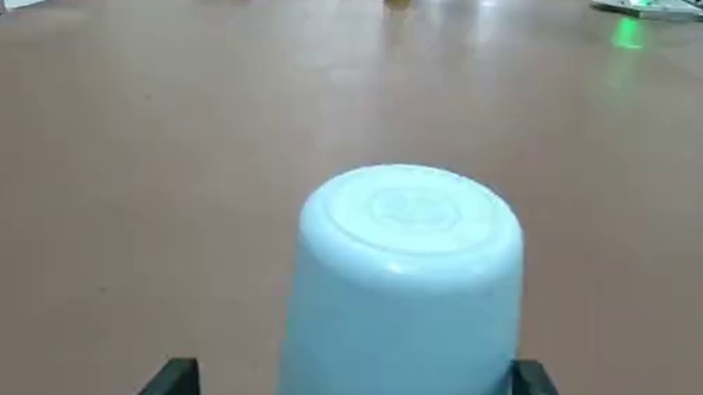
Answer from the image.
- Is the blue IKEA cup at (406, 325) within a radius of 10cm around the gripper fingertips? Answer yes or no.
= yes
